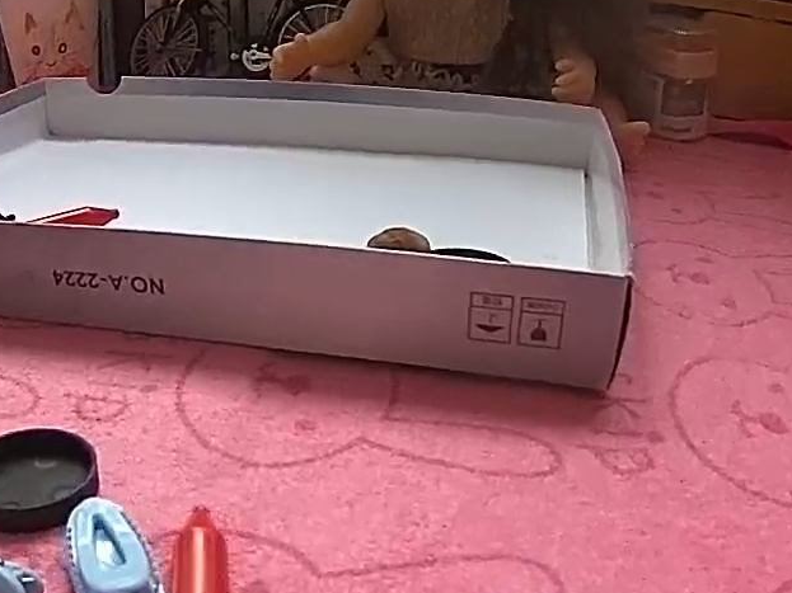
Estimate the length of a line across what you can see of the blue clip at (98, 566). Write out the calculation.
Physical size ≈ 1.8 cm
Endpoints: (69, 578), (148, 546)
Apparent size = √((148 − 69)² + (578 − 546)²) = 85 px
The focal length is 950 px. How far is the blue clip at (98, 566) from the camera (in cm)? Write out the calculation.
Depth = focal length × physical size / apparent size = 950 × 1.8 / 85 = 20.1 cm
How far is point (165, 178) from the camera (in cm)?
43.5
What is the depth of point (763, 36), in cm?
52.5
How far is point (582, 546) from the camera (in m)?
0.207
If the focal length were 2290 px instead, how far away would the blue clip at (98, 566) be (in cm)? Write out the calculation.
Depth = focal length × physical size / apparent size = 2290 × 1.8 / 85 = 48.5 cm
